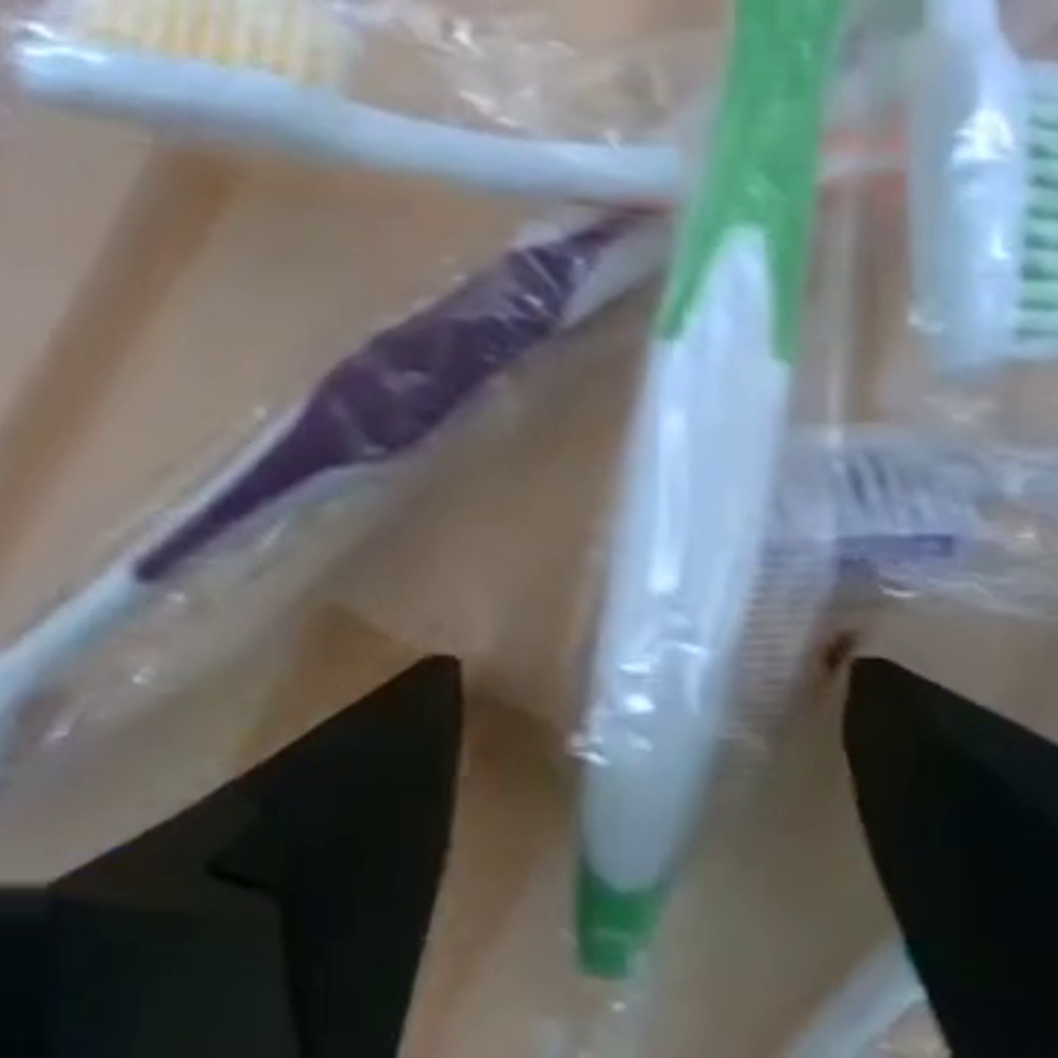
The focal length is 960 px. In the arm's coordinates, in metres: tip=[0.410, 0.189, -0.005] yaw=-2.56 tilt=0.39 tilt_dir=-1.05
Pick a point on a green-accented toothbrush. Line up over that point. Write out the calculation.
Green-accented toothbrush: pixel (724, 342)
Where the gripper would land: (657, 695)
Offset right in the image ≈ 0.004 m
Offset up in the image ≈ 0.035 m
Image right, in the arm's axes = (cos(yaw), sin(yaw)) = (cos(-2.56), sin(-2.56)) = (-0.836, -0.549)
Image up, in the arm's axes = (-sin(yaw), cos(yaw)) = (0.549, -0.836)
Move = offset right · image right + offset up · image up = 0.004 · (-0.836, -0.549) + 0.035 · (0.549, -0.836) = (0.016, -0.031) m
New position = tip + move = (0.410, 0.189) + (0.016, -0.031) = (0.426, 0.158) m
Length of the move = √(0.016² + (-0.031)²) = 0.035 m
Lined up already (within 0.02 m)? 0.035 ≥ 0.02, so no
